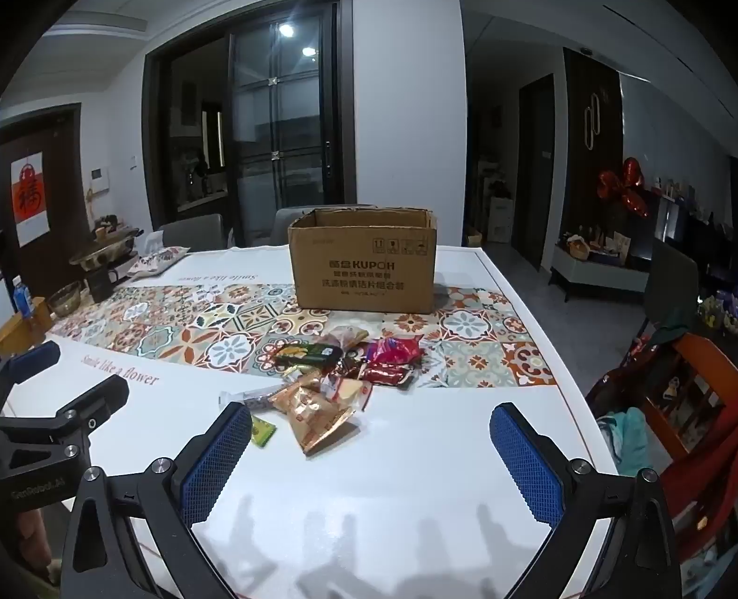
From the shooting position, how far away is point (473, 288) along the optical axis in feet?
1.869

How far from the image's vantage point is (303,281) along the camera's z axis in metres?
0.480

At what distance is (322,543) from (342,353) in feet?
0.823

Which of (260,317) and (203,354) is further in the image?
(260,317)

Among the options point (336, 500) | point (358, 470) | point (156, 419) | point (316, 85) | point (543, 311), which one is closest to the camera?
point (336, 500)

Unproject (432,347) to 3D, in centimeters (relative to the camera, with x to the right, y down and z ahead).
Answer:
(9.1, 6.7, 40.1)

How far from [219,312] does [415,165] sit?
4.219 ft

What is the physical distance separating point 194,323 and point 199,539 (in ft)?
1.322

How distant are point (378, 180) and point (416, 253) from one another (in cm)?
119.9

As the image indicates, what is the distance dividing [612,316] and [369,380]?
8.260 feet

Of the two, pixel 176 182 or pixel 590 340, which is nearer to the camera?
pixel 590 340

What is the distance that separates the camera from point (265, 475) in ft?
0.744

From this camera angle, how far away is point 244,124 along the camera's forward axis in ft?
4.787

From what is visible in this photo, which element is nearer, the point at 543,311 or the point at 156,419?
the point at 156,419

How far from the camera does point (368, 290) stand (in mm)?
471

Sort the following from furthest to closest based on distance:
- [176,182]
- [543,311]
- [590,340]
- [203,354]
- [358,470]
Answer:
[176,182]
[543,311]
[590,340]
[203,354]
[358,470]

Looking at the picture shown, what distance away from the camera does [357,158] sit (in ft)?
4.694

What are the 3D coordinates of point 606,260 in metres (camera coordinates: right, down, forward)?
(1.969, -0.361, 1.795)

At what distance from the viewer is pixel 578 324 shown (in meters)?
1.725

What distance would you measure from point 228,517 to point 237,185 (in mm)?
1892

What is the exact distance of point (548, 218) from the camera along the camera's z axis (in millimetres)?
2364

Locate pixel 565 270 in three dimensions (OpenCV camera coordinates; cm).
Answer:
(162.3, -26.9, 199.1)

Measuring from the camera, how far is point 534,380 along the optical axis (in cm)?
32.7
